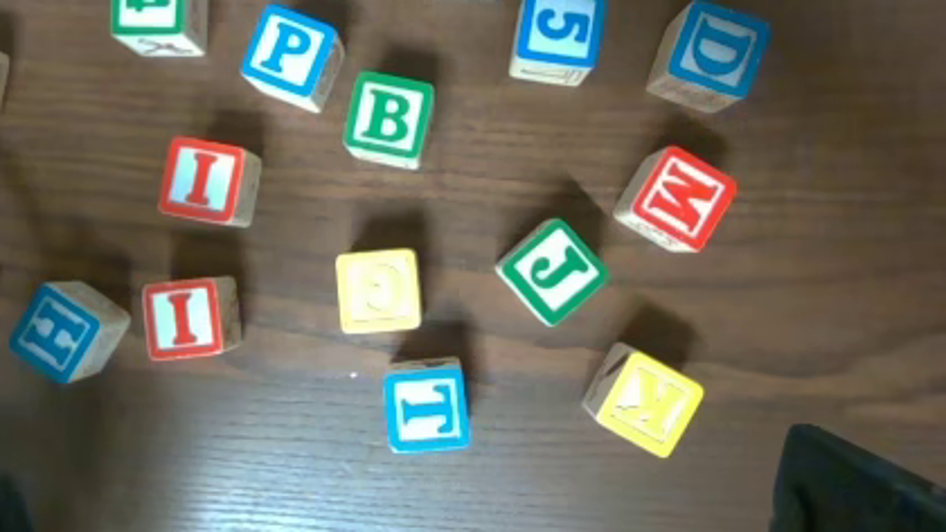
Is the width of the green-edged cube @ (x=550, y=269) smaller than 0.07 m? Answer yes or no.
Yes.

Is the yellow-faced cube @ (x=379, y=303) narrow enough to fit in a gripper that opens to 0.06 m? Answer yes or no.
Yes.

one word, left or right: which side of the yellow-faced cube @ (x=379, y=303) is the green-edged cube @ (x=550, y=269) on in the picture?
right

